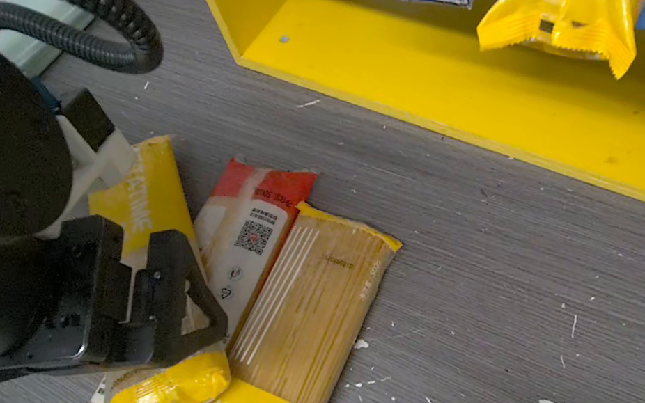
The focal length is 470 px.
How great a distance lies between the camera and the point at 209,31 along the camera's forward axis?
583 millimetres

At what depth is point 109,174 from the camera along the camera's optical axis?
302mm

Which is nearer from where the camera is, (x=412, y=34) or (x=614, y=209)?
(x=614, y=209)

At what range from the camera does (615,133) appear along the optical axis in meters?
0.360

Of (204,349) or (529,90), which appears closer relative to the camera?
(204,349)

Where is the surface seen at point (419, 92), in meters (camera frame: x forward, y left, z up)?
(0.439, -0.091, 0.090)

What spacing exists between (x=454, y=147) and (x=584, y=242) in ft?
0.447

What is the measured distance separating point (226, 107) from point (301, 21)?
117 mm

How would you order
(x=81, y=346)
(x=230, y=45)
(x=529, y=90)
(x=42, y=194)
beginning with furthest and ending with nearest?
(x=230, y=45) > (x=529, y=90) > (x=81, y=346) > (x=42, y=194)

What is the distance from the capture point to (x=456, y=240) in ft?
1.181

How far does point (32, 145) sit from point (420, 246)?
26.1 cm

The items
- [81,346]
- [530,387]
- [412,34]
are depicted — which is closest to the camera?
[81,346]

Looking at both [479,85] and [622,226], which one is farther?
[479,85]

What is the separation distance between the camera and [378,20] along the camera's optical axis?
1.656 feet

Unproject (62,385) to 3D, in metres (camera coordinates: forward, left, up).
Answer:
(0.383, 0.198, -0.137)

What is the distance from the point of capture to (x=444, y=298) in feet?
1.098

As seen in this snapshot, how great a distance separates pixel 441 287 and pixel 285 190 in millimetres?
146

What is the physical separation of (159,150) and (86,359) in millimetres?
259

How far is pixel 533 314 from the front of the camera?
12.18 inches

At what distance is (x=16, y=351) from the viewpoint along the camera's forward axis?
22.9 centimetres

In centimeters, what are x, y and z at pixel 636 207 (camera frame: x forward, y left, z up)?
(33.3, -24.5, -0.3)

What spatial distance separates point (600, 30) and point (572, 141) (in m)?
0.169

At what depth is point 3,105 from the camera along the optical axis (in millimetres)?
169
